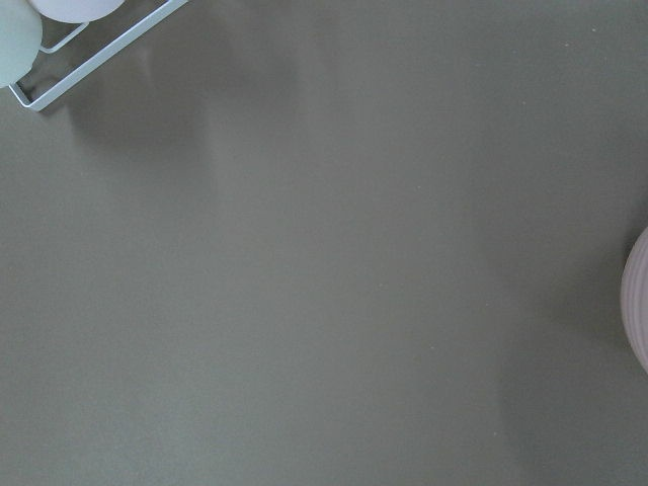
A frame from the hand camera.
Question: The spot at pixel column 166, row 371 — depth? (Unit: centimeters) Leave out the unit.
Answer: 40.5

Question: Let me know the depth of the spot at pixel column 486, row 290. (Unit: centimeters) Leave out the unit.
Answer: 39.6

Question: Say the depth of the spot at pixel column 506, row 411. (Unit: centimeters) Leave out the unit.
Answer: 40.1

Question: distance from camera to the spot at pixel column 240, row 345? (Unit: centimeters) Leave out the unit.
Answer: 40.2

